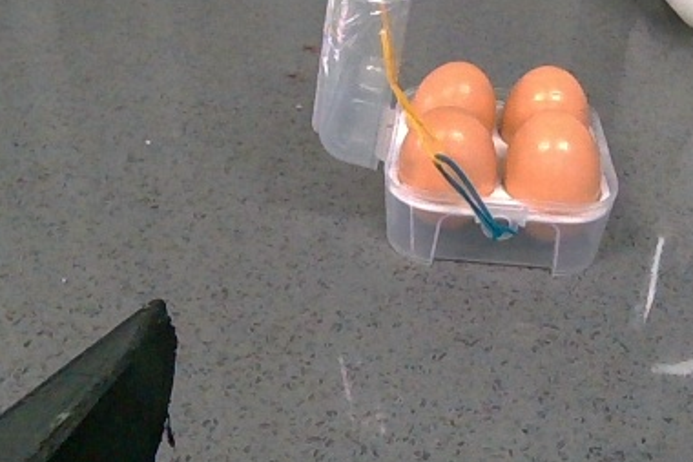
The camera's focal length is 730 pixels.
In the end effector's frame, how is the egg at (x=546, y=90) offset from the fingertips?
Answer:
Right by 0.056 m; down by 0.065 m; forward by 0.234 m
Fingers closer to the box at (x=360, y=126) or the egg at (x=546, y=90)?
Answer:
The box
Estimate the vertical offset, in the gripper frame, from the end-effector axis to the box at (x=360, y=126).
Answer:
Down by 0.062 m
